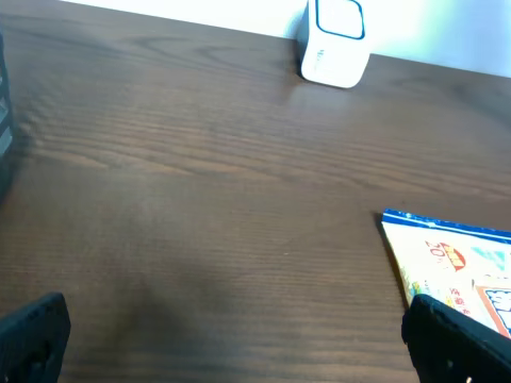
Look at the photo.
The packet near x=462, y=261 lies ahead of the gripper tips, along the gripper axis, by 15.8 cm.
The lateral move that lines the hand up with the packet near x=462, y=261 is 18.9 cm right.
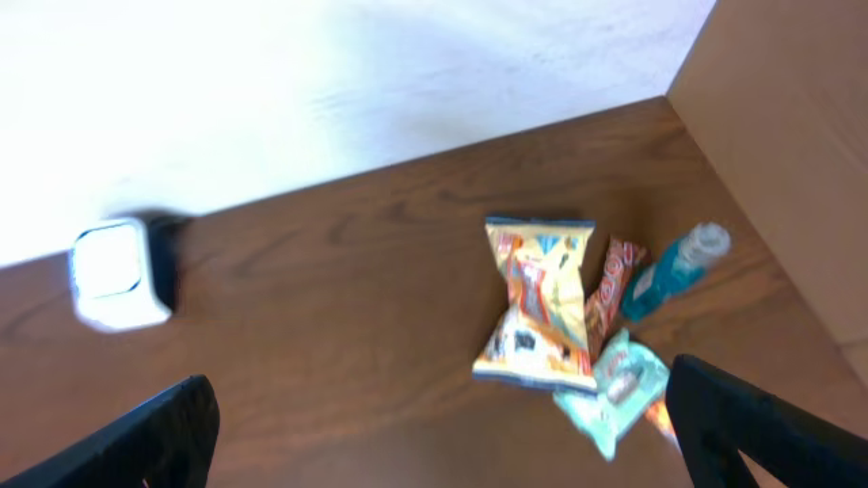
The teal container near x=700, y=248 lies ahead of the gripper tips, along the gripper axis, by 29.8 cm.
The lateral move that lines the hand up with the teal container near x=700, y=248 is 25.0 cm right.
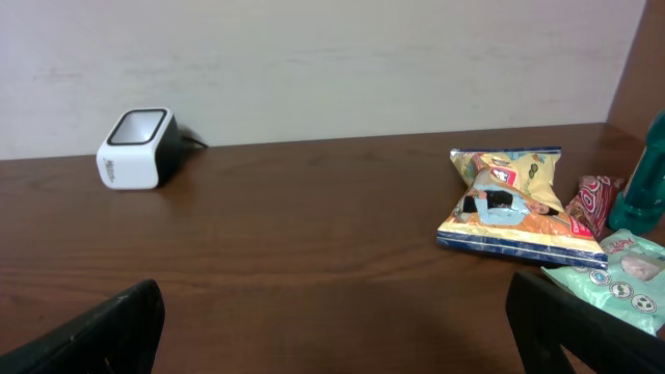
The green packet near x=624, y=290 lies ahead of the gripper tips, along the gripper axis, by 13.5 cm.
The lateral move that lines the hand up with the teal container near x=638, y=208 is 31.7 cm right.
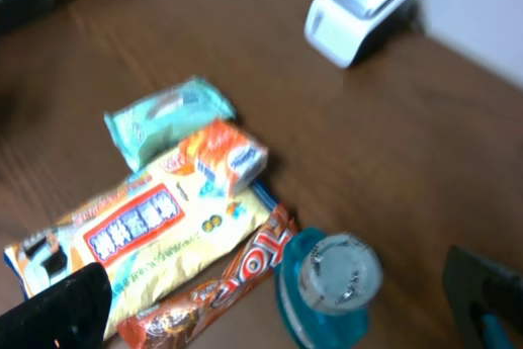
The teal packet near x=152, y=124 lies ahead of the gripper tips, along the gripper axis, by 25.0 cm.
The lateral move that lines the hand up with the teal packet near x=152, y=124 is 11.9 cm left.
